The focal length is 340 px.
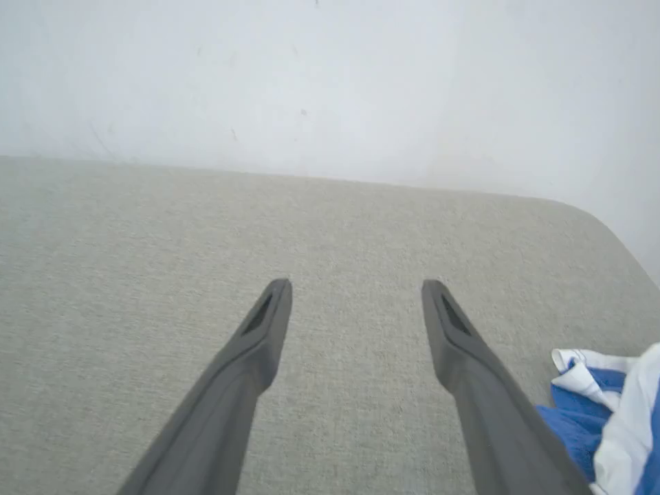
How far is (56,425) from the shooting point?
0.21 m

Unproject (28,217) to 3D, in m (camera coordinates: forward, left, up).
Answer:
(0.379, 0.319, 0.031)

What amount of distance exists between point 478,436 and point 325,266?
252mm

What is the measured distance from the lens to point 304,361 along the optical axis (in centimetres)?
23.6

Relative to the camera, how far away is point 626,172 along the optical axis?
0.52 m

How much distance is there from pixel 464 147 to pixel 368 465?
1.647ft

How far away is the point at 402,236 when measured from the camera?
1.148ft

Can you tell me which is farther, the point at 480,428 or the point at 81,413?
the point at 81,413

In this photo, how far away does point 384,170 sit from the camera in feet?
1.95

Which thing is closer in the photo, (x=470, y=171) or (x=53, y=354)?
(x=53, y=354)

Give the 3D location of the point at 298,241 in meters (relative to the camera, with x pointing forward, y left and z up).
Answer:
(0.341, 0.031, 0.006)

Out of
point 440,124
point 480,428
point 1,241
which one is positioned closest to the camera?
point 480,428

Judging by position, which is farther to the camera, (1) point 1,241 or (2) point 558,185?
(2) point 558,185

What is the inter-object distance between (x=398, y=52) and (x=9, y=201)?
1.702 feet

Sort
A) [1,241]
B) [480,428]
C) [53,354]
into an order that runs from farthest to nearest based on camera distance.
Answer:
[1,241] > [53,354] > [480,428]

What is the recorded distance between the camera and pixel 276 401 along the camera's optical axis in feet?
0.71

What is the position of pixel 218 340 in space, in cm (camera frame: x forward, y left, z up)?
(25.0, 8.1, -6.8)

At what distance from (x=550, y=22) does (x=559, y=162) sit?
206mm

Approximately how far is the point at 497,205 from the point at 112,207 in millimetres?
453

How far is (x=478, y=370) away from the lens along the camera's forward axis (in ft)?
0.23

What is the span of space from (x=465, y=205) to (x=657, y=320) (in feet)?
0.74

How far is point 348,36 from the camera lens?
48.3 cm

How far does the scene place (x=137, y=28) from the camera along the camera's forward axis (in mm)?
531
